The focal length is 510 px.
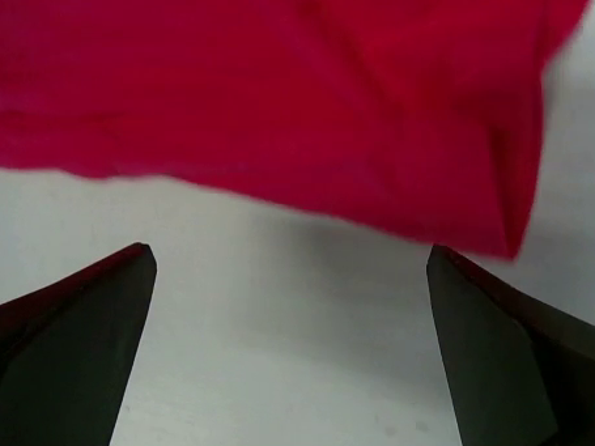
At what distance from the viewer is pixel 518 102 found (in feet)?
0.539

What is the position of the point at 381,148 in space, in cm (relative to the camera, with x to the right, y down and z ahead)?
(3.1, -2.8, 18.9)

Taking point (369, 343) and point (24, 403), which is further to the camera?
point (369, 343)

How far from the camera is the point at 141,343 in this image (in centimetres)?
27.7

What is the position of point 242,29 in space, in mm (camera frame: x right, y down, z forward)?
(-21, -73, 190)

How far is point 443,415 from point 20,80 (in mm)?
246

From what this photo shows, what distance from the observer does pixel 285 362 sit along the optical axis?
0.244m

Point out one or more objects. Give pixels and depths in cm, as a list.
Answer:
- red t-shirt [285, 37]: 18.5 cm

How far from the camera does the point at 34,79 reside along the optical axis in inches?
9.33

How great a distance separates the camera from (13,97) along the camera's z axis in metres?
0.246

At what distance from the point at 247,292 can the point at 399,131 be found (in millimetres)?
103

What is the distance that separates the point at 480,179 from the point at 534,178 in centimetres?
1.8

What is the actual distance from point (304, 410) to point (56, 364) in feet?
0.568

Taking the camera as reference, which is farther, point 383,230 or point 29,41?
point 29,41

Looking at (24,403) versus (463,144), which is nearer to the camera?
(24,403)

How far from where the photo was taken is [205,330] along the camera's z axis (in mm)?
256

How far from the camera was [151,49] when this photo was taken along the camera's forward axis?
20.8cm

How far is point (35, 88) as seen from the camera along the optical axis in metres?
0.239
